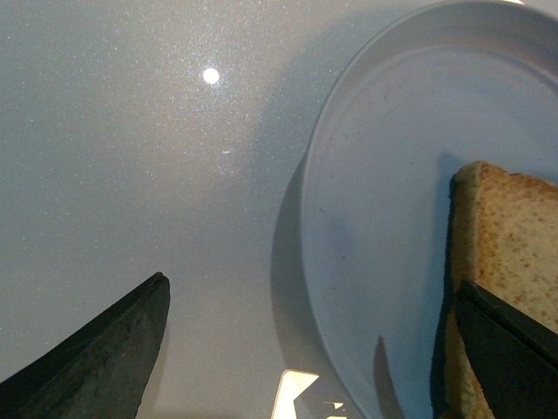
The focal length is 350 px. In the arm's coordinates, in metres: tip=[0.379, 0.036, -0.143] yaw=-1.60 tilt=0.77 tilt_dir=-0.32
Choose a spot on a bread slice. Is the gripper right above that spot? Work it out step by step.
Bread slice: at (504, 220)
Going straight down, the gripper lands at: (269, 285)
Error right in the picture ≈ 0.089 m
Error up in the picture ≈ 0.028 m
Picture right, in the arm's axes = (cos(yaw), sin(yaw)) = (cos(-1.60), sin(-1.60)) = (-0.029, -1.000)
Picture up, in the arm's axes = (-sin(yaw), cos(yaw)) = (1.000, -0.029)
Move = error right × picture right + error up × picture up = 0.089 × (-0.029, -1.000) + 0.028 × (1.000, -0.029) = (0.025, -0.090) m
Target = tip + move = (0.379, 0.036) + (0.025, -0.090) = (0.404, -0.054) m
Distance to move = √(0.025² + (-0.090)²) = 0.093 m
Lined up (within 0.02 m)? 0.093 ≥ 0.02, so no
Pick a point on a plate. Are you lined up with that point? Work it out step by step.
Plate: at (452, 87)
Going straight down, the gripper lands at: (269, 285)
Error right in the picture ≈ 0.083 m
Error up in the picture ≈ 0.094 m
Picture right, in the arm's axes = (cos(yaw), sin(yaw)) = (cos(-1.60), sin(-1.60)) = (-0.029, -1.000)
Picture up, in the arm's axes = (-sin(yaw), cos(yaw)) = (1.000, -0.029)
Move = error right × picture right + error up × picture up = 0.083 × (-0.029, -1.000) + 0.094 × (1.000, -0.029) = (0.092, -0.086) m
Target = tip + move = (0.379, 0.036) + (0.092, -0.086) = (0.471, -0.050) m
Distance to move = √(0.092² + (-0.086)²) = 0.126 m
Lined up (within 0.02 m)? 0.126 ≥ 0.02, so no
